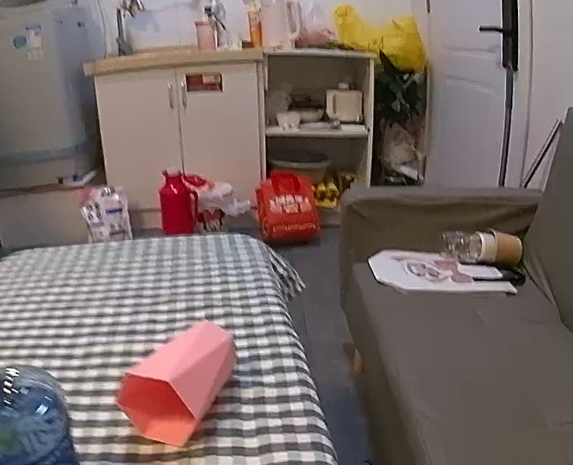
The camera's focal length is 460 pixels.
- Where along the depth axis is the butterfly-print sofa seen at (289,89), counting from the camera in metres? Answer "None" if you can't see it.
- None
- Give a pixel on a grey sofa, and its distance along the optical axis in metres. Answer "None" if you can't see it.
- (559,366), 0.76 metres
